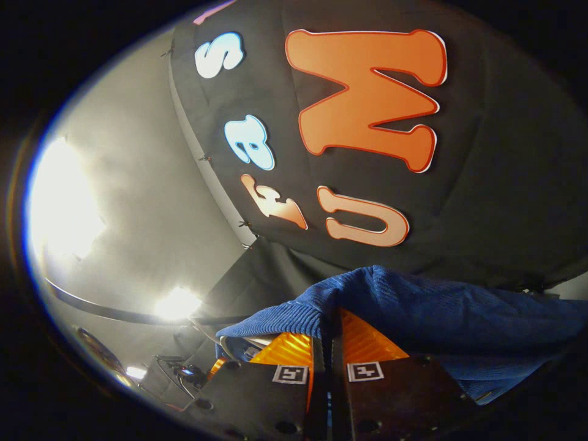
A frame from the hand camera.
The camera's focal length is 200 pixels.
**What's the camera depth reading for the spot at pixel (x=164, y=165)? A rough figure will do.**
approx. 1499 millimetres

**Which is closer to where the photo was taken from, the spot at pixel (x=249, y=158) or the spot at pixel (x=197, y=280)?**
the spot at pixel (x=249, y=158)

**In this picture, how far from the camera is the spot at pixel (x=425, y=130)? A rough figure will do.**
approx. 281 millimetres

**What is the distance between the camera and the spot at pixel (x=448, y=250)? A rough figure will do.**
approx. 505 millimetres

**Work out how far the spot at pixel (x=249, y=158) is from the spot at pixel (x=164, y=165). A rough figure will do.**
approx. 1376 millimetres

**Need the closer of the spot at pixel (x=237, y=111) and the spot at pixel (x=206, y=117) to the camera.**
the spot at pixel (x=237, y=111)

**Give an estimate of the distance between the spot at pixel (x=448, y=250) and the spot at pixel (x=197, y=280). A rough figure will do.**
approx. 2381 millimetres

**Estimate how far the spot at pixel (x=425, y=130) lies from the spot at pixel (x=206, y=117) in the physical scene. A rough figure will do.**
approx. 753 millimetres

